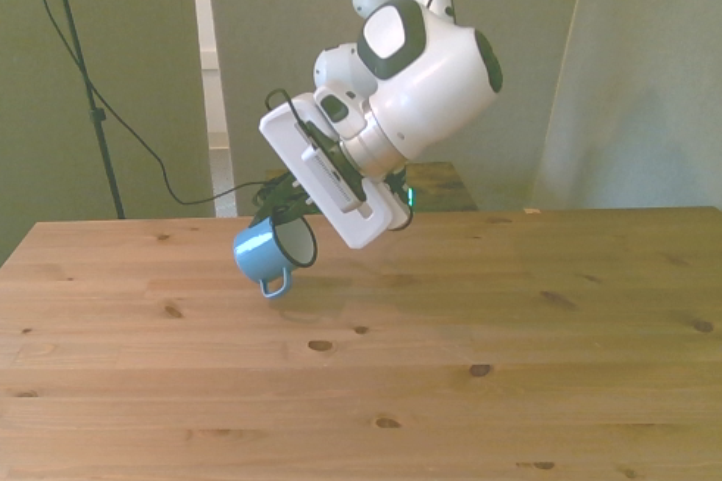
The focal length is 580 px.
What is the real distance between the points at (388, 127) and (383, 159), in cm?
3.6
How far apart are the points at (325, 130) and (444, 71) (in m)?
0.140
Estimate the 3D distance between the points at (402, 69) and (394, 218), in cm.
16.7
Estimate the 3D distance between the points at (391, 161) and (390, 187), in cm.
5.2
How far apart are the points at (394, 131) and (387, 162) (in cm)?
3.7
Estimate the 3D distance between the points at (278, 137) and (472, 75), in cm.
22.3
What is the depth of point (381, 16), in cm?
63.7
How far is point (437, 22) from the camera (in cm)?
61.5
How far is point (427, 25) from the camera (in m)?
0.617
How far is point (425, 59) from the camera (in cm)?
59.8
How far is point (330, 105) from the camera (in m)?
0.630
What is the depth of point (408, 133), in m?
0.616
